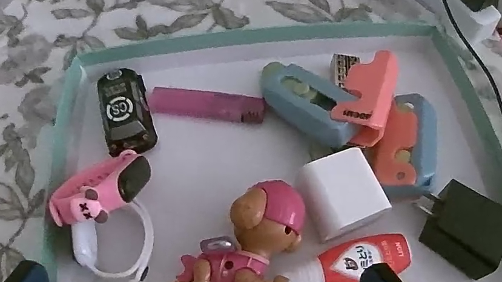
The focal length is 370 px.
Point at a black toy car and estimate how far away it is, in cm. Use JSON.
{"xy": [126, 113], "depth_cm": 23.1}
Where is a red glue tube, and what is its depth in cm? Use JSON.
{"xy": [363, 258], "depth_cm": 17.9}
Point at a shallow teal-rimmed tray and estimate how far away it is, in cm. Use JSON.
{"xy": [66, 152], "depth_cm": 23.8}
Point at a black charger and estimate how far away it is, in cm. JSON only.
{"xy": [465, 231], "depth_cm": 17.0}
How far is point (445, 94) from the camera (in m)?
0.246
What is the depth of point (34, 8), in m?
0.354
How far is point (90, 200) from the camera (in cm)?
18.2
